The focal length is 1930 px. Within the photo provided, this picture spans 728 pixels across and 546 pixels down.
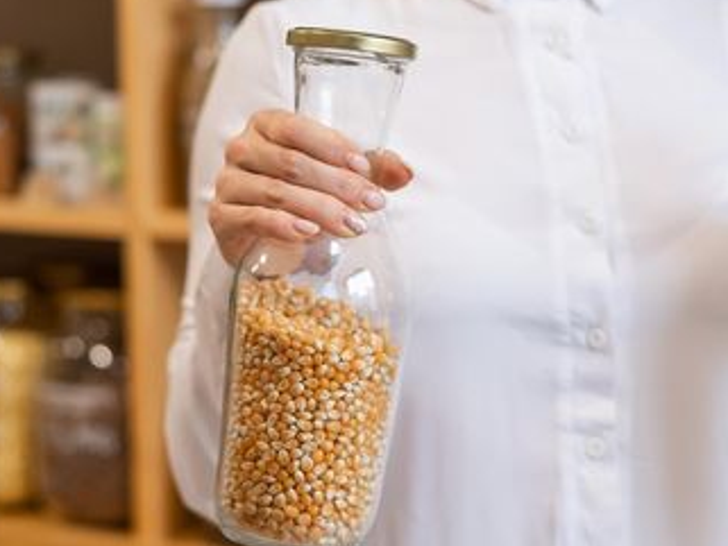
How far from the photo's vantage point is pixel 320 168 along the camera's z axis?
3.39ft

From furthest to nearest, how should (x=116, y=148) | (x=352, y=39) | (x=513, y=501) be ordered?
(x=116, y=148) > (x=513, y=501) > (x=352, y=39)

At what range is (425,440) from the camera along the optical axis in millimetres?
1232

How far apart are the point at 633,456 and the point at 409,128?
256 mm

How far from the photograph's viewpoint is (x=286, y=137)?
1.04 m

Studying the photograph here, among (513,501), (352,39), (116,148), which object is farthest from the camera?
(116,148)

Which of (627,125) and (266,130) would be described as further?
(627,125)

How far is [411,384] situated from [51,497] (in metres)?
1.00

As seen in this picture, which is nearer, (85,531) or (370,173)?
(370,173)

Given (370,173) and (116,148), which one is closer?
(370,173)

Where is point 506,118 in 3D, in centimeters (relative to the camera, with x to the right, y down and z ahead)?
(9, -10, 125)

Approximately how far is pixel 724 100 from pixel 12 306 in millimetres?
1140

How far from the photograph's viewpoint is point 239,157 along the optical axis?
1065 millimetres

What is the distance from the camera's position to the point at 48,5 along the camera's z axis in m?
2.32

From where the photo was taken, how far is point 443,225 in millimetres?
1213

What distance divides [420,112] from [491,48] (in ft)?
0.22

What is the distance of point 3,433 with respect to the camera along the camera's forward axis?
216 cm

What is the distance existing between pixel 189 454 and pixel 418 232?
0.69 feet

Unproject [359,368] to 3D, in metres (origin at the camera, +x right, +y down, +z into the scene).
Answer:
(0.00, 0.05, 1.07)

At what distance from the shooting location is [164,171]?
6.57 feet

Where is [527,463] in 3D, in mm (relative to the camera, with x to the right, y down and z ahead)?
(103, 121, 1224)

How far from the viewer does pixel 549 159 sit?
1235mm

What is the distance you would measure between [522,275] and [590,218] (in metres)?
0.06
